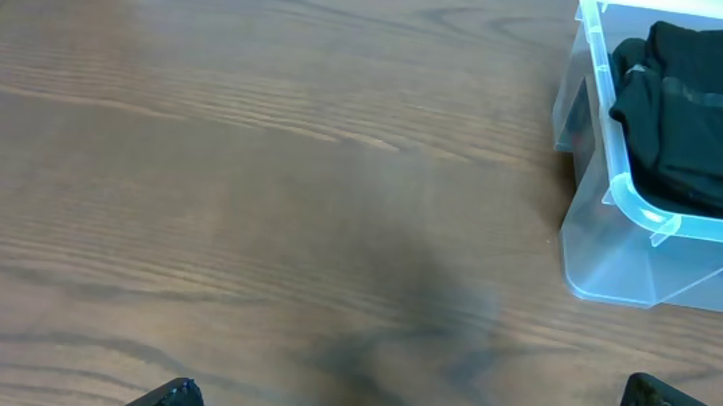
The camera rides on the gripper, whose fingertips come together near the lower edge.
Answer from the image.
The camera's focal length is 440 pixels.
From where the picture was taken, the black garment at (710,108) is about 296 mm away.
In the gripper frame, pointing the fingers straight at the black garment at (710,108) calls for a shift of 210 mm right and 25 mm up.
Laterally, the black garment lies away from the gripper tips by 210 mm right.
